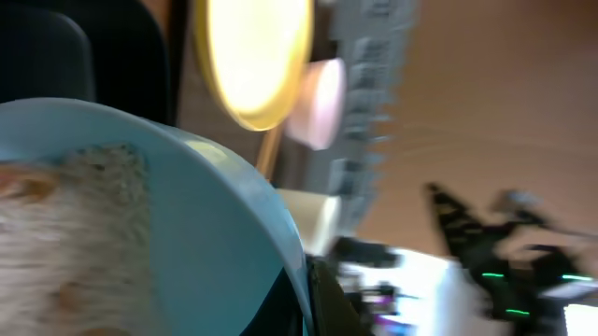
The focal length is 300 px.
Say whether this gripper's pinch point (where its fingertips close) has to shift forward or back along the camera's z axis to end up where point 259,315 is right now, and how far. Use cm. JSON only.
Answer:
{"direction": "back", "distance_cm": 3.5}

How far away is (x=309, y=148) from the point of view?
512 mm

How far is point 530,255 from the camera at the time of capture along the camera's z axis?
0.40 metres

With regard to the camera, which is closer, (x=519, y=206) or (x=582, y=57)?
(x=519, y=206)

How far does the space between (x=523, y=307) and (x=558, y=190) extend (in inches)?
31.09

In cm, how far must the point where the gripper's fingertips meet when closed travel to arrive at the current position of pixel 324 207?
27.0

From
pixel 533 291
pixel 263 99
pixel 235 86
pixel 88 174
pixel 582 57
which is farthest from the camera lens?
pixel 582 57

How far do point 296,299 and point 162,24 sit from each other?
0.624 feet

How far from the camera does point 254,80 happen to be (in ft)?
0.99

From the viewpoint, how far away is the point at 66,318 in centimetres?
11.3

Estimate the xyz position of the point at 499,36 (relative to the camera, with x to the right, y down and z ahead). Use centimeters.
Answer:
(63.7, -42.5, 96.5)

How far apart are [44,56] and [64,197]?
70 mm

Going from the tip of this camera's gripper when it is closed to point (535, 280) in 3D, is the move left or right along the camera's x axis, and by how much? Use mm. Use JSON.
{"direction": "right", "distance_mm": 307}

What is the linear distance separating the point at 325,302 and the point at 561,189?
4.020 feet

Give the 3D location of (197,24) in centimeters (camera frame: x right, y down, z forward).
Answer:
(-7.0, -9.8, 20.5)

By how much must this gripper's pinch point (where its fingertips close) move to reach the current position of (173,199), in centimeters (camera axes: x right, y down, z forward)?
(-5.0, -2.2, 2.5)

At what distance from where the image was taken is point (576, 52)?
94.5 centimetres

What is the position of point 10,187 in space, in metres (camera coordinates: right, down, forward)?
(-0.096, 0.006, 0.099)

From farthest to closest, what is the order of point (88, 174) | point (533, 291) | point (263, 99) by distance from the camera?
point (533, 291) → point (263, 99) → point (88, 174)

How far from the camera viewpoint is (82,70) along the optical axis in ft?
0.49

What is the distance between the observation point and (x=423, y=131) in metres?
1.01

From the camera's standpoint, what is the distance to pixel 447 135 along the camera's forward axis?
1002 mm

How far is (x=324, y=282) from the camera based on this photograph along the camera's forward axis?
75 millimetres

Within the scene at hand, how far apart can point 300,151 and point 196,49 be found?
0.29m

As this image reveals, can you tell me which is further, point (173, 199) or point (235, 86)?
point (235, 86)

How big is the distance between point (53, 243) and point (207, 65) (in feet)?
0.49
